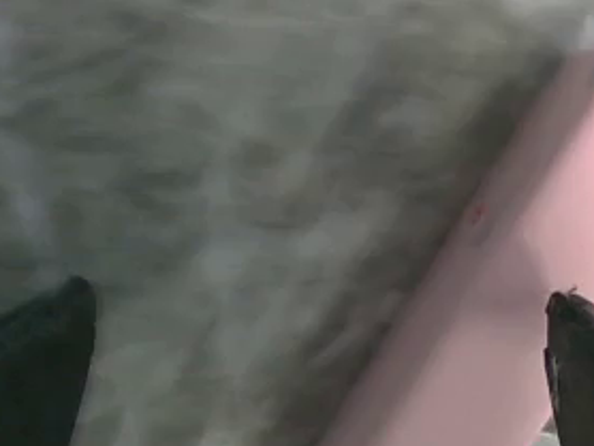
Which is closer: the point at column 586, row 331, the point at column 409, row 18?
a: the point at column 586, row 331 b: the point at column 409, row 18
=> a
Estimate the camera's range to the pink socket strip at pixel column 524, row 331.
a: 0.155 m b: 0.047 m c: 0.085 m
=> a
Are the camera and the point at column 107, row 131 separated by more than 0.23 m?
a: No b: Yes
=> a
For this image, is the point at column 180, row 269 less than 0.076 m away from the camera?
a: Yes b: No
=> b
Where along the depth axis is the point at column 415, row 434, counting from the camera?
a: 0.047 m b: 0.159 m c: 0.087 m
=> b
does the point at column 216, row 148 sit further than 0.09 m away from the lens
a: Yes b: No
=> a
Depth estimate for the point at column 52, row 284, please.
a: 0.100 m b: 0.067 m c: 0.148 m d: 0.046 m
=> c
